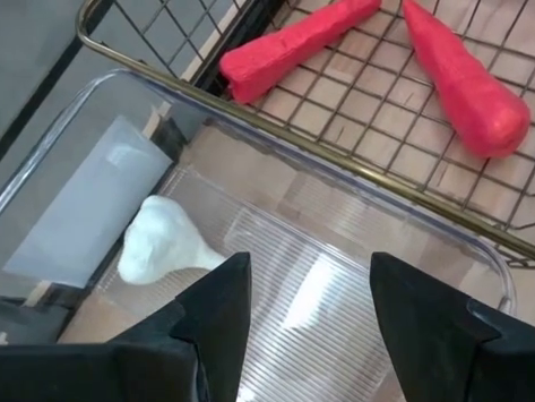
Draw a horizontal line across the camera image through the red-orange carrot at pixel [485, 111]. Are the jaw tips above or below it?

below

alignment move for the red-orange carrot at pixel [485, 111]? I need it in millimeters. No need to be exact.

right by 118 millimeters, then up by 34 millimeters

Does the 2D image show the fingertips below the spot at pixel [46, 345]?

no

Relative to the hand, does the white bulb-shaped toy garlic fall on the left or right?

left

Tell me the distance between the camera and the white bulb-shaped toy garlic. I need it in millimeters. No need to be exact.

235 millimeters

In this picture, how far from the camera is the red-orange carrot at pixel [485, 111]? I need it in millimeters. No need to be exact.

224 millimeters

